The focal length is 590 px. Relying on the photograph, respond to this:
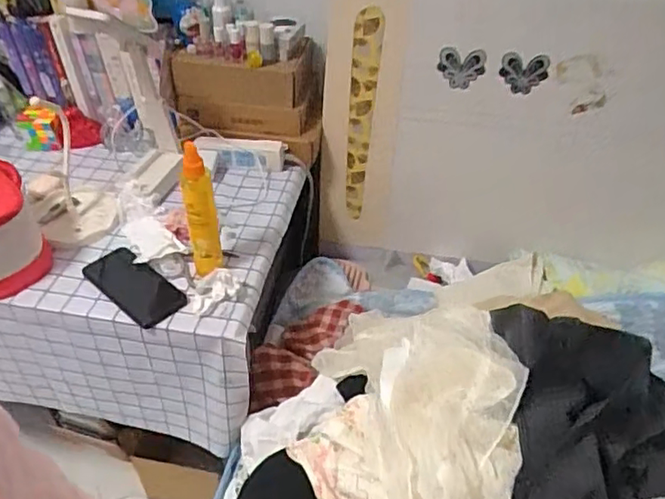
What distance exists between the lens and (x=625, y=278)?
102.5 cm

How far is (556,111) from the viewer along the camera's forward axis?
1026 millimetres

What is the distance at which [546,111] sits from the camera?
3.373ft

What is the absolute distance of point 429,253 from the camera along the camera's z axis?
1.23m

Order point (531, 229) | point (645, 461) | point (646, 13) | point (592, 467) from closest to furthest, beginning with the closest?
point (592, 467), point (645, 461), point (646, 13), point (531, 229)

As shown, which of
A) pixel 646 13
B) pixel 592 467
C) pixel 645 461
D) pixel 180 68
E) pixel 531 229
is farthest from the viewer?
pixel 531 229

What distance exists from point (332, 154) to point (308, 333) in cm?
34.1

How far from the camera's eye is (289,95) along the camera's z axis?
1029 millimetres

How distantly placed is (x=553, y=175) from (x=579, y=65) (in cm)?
21.9

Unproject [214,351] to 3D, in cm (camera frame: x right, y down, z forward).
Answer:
(-16.2, 14.0, 81.8)

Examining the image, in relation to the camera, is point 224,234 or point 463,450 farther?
point 224,234

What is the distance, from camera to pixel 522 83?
1.01m

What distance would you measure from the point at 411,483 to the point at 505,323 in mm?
204

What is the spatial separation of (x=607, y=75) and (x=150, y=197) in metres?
0.77

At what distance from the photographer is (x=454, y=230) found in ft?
3.96

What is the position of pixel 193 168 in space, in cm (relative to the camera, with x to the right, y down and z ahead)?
(-17.8, -10.4, 75.8)

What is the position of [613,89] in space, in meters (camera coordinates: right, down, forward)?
(0.462, -0.262, 0.974)

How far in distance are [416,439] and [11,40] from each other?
974 mm

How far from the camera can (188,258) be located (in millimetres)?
903

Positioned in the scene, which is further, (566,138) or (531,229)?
(531,229)

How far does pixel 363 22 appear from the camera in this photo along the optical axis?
1016 mm

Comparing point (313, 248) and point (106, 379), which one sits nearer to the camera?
point (106, 379)

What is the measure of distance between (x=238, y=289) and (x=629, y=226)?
2.558ft
